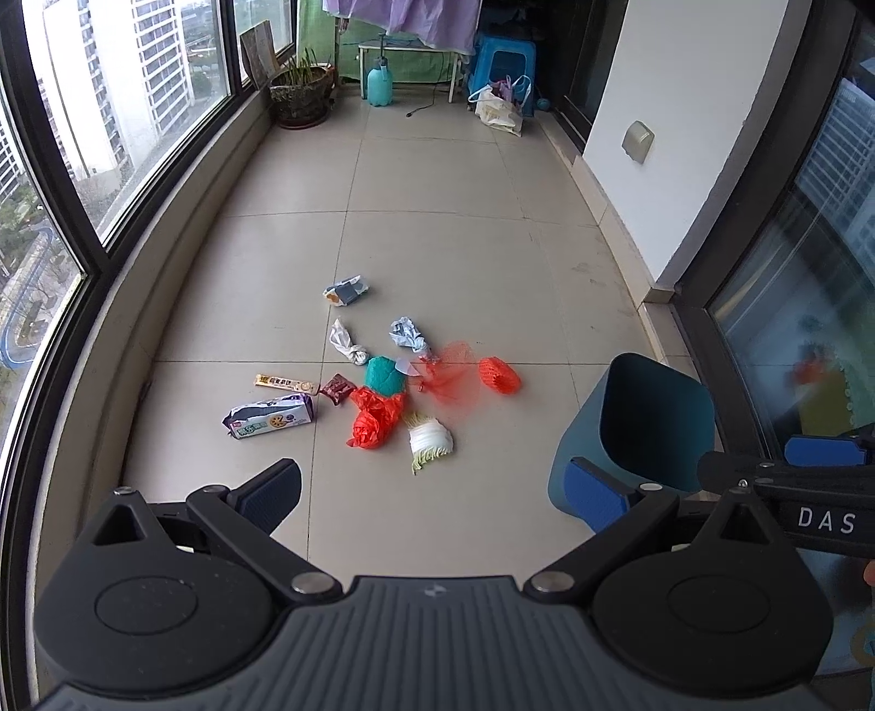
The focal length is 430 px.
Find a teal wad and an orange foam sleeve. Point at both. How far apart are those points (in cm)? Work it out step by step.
Teal wad: at (384, 377), depth: about 86.8 cm
Orange foam sleeve: at (499, 375), depth: about 88.0 cm
Offset in the image plane: about 23.7 cm
Depth offset = 88.0 - 86.8 = 1.2 cm
Straight-line distance = sqrt(offset in the image plane^2 + depth offset^2) = sqrt(23.7^2 + 1.2^2) = 23.7 cm
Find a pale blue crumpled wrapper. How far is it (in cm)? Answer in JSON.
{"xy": [407, 335], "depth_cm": 93.5}
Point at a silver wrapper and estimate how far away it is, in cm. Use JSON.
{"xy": [345, 341], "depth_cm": 93.2}
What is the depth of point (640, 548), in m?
0.076
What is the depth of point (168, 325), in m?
0.930
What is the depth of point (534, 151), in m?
1.598
